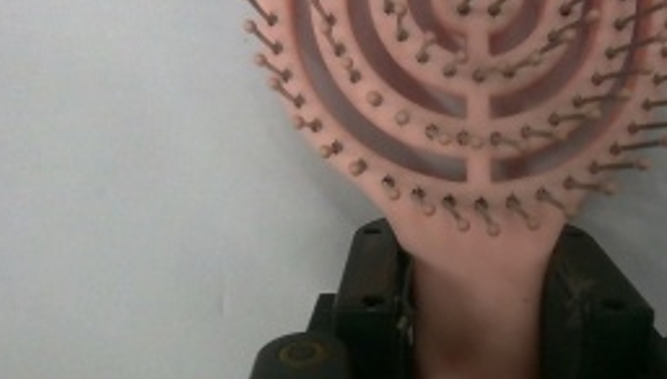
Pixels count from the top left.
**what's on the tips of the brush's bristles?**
small round beads

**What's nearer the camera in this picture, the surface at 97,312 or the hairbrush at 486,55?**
Going with the hairbrush at 486,55.

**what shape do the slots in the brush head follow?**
curved, like concentric rings

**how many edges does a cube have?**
a cube has twelve edges.

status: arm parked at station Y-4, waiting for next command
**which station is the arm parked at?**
station Y-4

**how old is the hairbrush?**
i can't tell its age from a photo.

